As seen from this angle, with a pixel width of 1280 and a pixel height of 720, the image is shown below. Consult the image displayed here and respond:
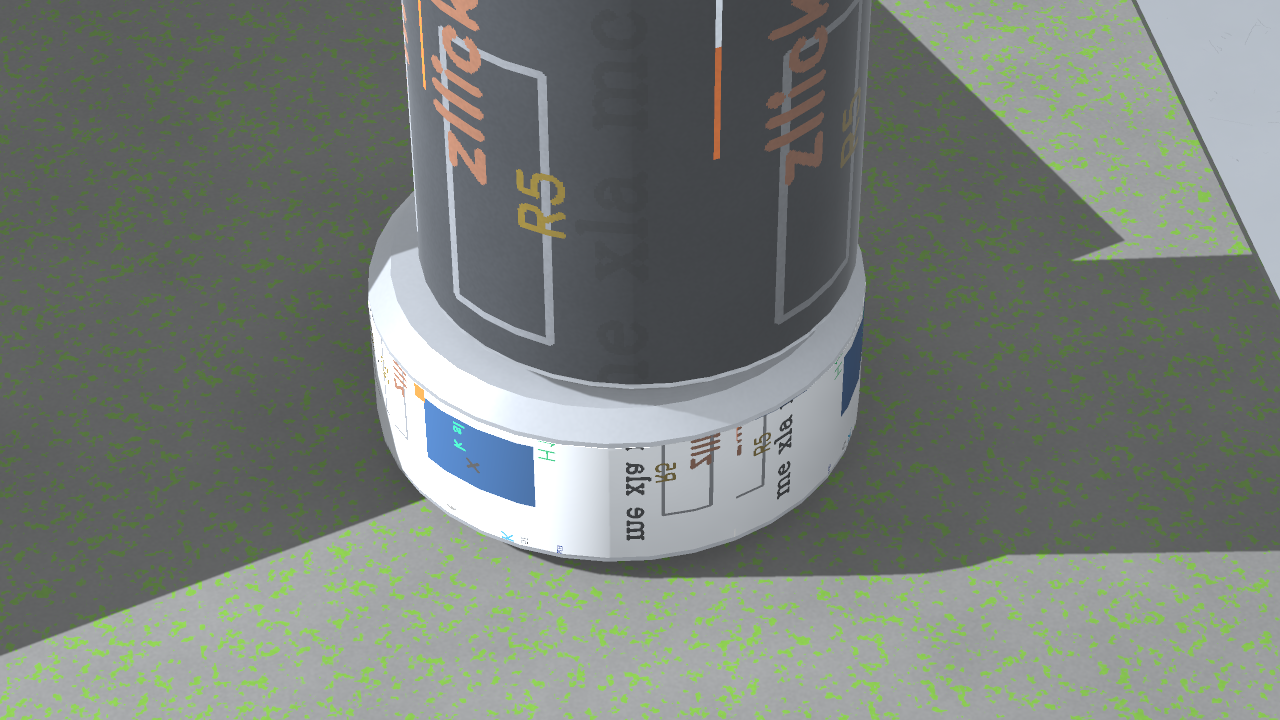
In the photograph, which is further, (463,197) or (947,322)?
(947,322)

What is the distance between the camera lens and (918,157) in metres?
0.600

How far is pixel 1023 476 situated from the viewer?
53.4 centimetres

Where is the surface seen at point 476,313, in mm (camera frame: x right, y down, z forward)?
(-26, -7, 496)

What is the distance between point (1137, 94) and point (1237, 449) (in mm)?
103

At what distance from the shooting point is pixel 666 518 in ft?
1.666

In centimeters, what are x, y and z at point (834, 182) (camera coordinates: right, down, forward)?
(3.1, -2.8, 48.6)

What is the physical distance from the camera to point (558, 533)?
510mm

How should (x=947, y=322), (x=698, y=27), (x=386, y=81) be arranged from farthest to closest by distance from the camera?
(x=386, y=81)
(x=947, y=322)
(x=698, y=27)

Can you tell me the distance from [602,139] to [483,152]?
22 mm

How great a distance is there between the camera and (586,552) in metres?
0.512

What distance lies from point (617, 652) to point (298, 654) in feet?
0.171

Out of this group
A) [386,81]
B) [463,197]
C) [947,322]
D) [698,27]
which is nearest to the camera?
[698,27]

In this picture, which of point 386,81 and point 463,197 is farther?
point 386,81

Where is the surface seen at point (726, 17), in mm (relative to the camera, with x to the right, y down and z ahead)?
(13, -50, 448)

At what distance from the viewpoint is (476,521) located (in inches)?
20.35

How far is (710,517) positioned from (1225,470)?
0.306 feet

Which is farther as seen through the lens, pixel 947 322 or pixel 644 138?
pixel 947 322

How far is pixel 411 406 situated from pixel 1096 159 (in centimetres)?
16.1

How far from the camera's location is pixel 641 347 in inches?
19.18

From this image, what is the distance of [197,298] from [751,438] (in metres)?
0.123

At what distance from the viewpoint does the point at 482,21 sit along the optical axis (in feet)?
1.491

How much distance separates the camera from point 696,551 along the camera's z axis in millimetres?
515
